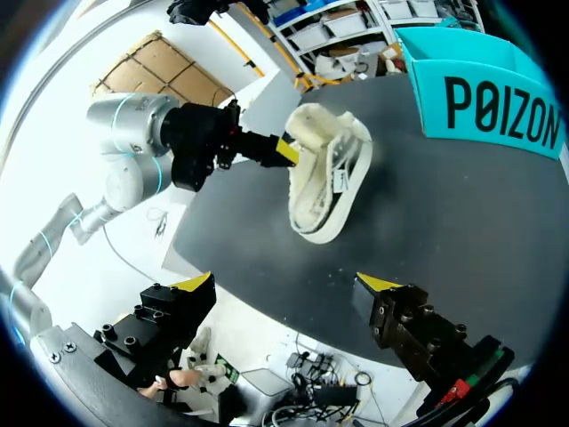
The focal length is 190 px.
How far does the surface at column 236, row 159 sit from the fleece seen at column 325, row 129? 38.6 cm
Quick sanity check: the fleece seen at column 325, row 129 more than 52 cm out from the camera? Nope
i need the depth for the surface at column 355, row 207 29.0 cm
